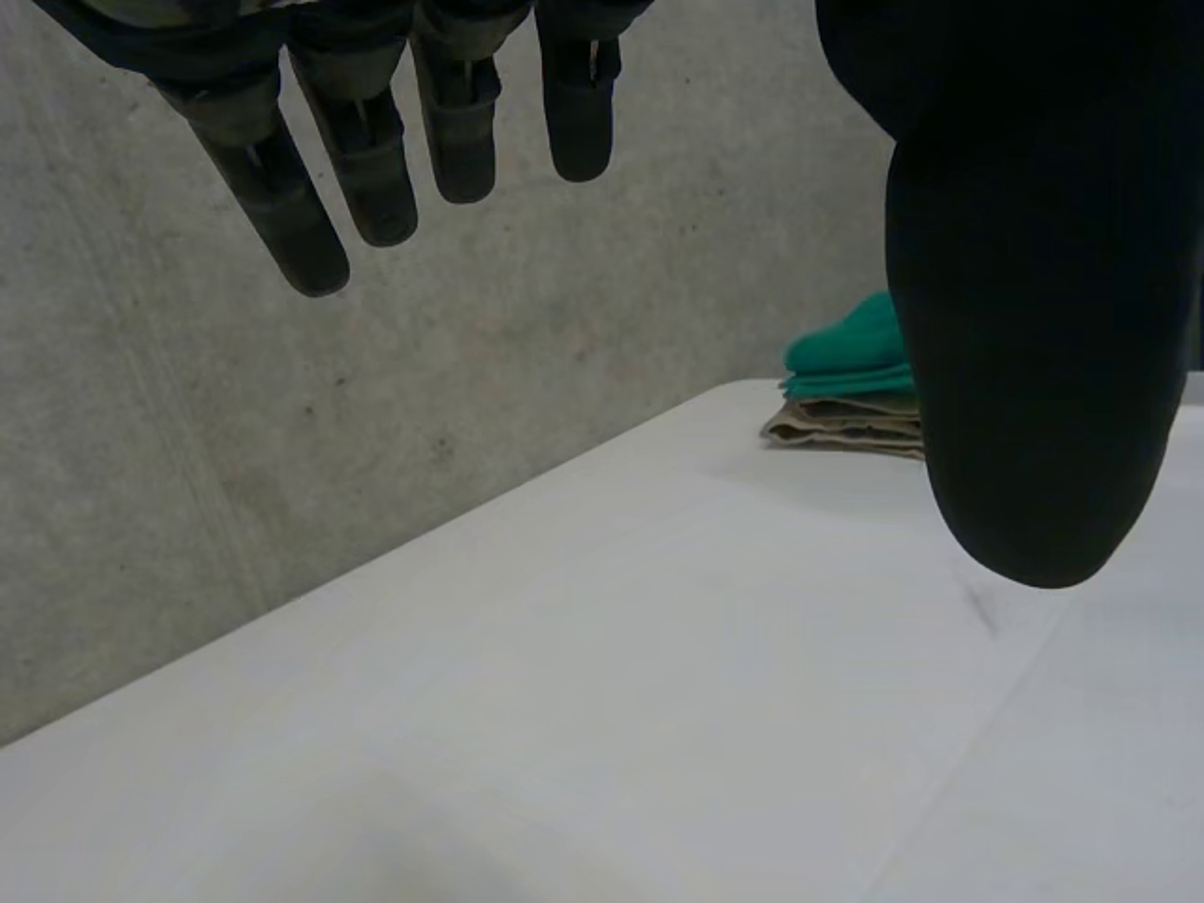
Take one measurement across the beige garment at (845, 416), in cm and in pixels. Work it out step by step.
Physical size ≈ 4.4 cm
Edge pixels: (842, 449), (847, 398)
Size in the image = √((847 − 842)² + (449 − 398)²) = 51 px
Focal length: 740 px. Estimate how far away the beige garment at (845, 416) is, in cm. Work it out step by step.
Depth = focal length × physical size / size in the image = 740 × 4.4 / 51 = 63.8 cm
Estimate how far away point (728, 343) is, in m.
1.02
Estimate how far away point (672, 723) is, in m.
0.37
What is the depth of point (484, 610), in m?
0.54
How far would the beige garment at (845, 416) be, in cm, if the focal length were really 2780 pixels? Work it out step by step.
Depth = focal length × physical size / size in the image = 2780 × 4.4 / 51 = 239.8 cm
